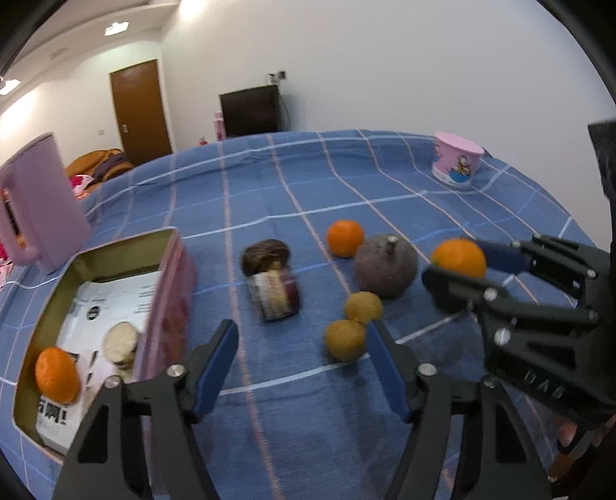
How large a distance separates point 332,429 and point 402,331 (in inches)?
3.30

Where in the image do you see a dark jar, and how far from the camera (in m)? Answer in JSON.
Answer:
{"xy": [275, 294], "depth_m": 0.149}

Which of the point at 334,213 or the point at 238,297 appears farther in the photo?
the point at 334,213

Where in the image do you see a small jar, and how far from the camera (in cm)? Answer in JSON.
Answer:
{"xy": [121, 344], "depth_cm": 11.3}

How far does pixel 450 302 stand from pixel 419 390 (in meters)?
0.062

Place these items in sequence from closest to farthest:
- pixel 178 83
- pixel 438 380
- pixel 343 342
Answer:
pixel 438 380 < pixel 343 342 < pixel 178 83

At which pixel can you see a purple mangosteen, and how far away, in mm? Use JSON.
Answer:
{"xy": [386, 265], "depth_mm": 152}

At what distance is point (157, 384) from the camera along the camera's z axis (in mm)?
62

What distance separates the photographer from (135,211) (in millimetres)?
313

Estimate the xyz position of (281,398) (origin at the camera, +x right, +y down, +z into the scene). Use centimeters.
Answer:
(-1.2, 7.9, 12.1)

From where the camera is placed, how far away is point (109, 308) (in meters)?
0.171

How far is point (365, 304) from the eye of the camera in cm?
14.7

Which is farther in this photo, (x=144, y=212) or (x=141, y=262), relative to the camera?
(x=144, y=212)

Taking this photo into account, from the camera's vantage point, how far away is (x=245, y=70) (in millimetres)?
1447

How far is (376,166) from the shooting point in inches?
15.26

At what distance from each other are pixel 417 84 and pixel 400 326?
3.787 feet

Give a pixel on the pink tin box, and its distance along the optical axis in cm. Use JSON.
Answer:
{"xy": [169, 292], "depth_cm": 14.1}

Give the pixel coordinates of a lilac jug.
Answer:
(40, 200)

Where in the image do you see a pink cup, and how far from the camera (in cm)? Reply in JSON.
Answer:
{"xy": [456, 157], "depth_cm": 31.5}

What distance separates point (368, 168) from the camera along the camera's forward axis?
38.3 cm

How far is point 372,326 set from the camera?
103 millimetres

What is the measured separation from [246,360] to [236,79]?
2.316 m

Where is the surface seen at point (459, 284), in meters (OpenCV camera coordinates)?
(0.083, 0.011, 0.104)
